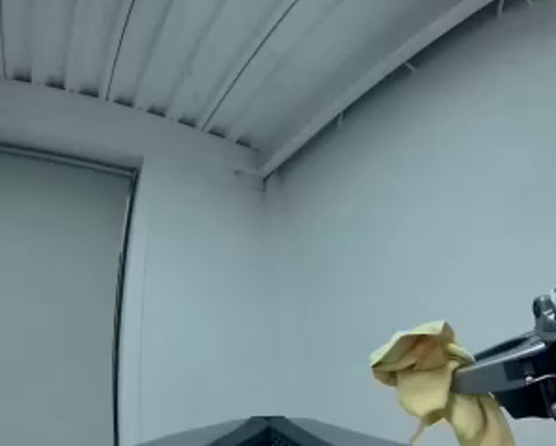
1. depth from camera for point <60, 181>
Use m. Return JSON.
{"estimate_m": 1.6}
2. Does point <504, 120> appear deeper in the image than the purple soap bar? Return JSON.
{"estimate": null}
3. Locate the cloth with one point. Return JSON.
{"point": [431, 366]}
4. Please verify whether the lens is less than 0.4 m from point <500, 282>. Return JSON.
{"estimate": false}
